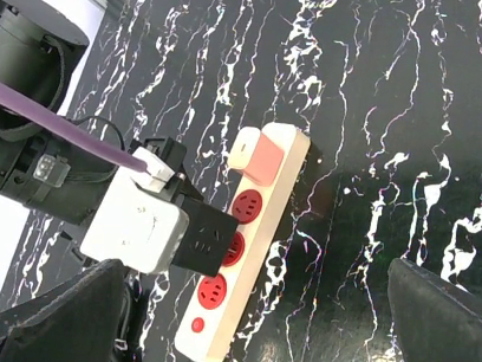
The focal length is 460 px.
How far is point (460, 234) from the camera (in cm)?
36.2
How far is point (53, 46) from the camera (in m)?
0.260
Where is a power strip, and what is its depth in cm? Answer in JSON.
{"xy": [269, 155], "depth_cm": 44.2}
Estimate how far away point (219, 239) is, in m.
0.412
